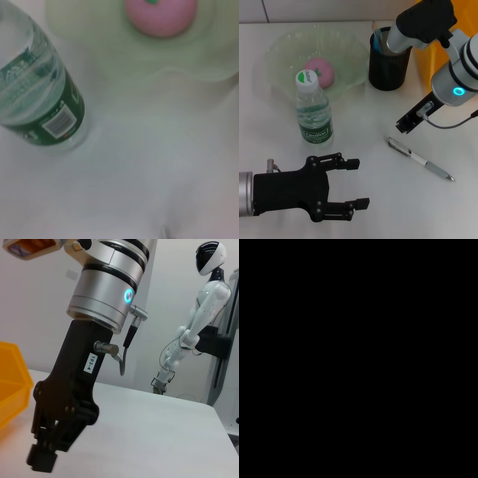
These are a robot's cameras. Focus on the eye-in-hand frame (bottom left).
[INFO] distance camera to the surface at 167,427: 0.56 meters
[INFO] distance camera to the surface at 94,470: 0.39 meters
[INFO] distance camera to the surface at 106,450: 0.44 meters
[INFO] distance camera to the surface at 205,267: 1.94 meters
[INFO] distance camera to the surface at 162,367: 1.98 meters
[INFO] distance camera to the surface at 7,466: 0.36 meters
